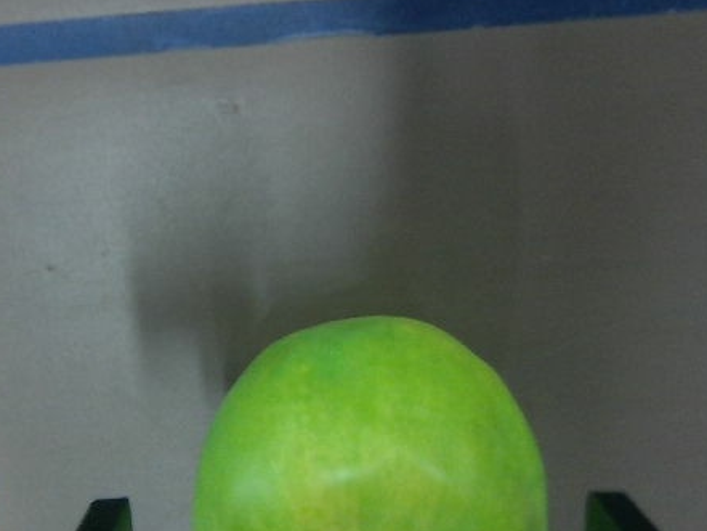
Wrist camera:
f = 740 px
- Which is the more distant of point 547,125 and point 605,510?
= point 547,125
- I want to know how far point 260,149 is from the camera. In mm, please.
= 187
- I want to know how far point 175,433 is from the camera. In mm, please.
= 202
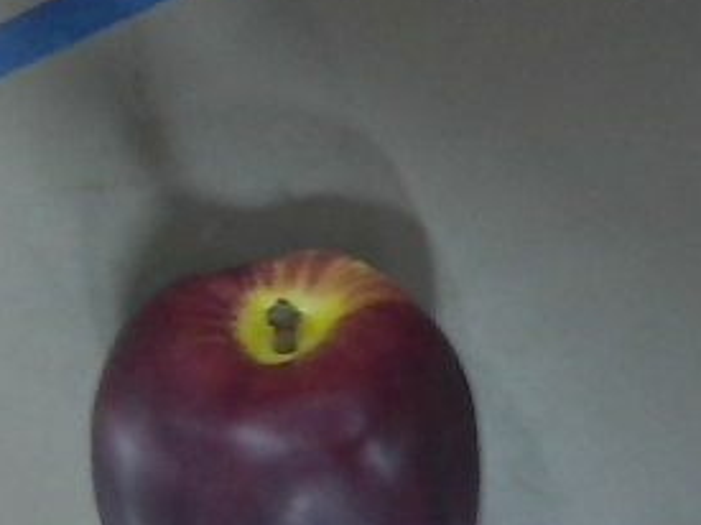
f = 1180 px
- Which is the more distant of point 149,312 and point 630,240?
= point 630,240
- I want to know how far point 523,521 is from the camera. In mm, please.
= 287
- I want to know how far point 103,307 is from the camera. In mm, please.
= 264
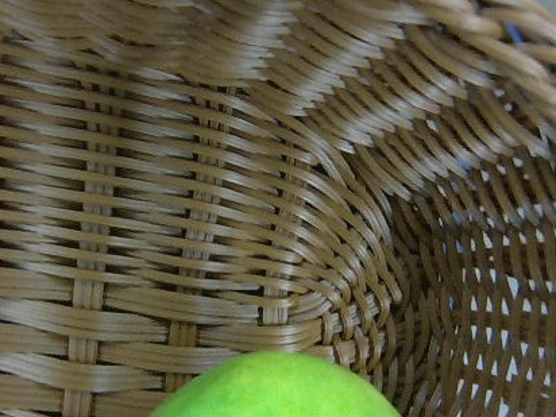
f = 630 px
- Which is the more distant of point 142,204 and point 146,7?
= point 142,204
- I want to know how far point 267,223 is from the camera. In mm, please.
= 199
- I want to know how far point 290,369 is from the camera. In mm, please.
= 156
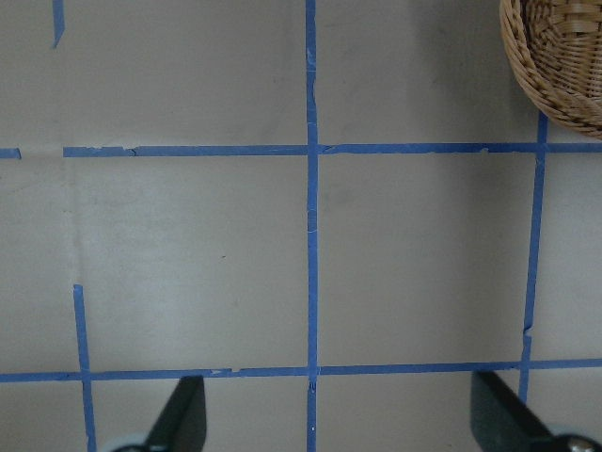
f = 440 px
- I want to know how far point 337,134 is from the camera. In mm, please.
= 439
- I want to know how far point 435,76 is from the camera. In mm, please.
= 434
